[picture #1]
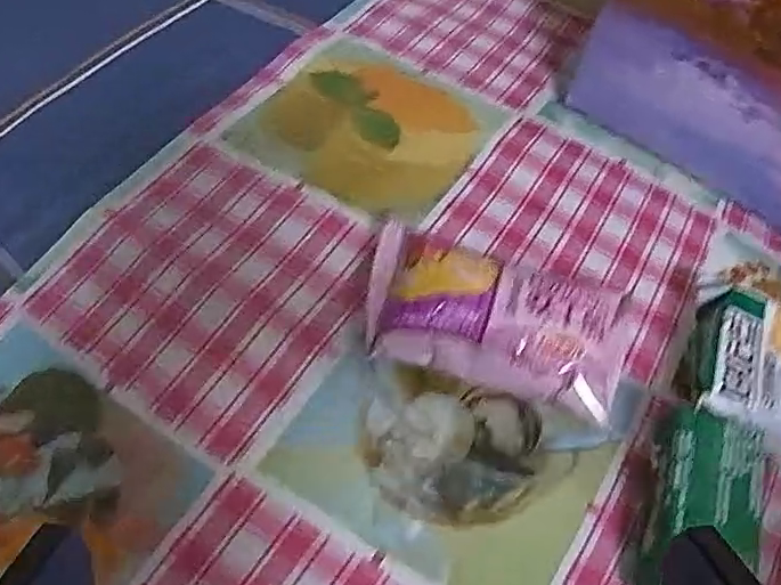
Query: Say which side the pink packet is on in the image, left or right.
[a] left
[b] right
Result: b
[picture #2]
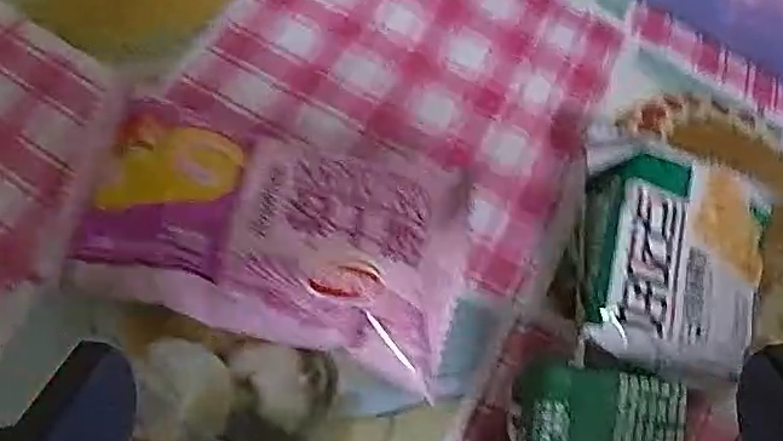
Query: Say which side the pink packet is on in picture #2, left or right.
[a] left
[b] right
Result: a
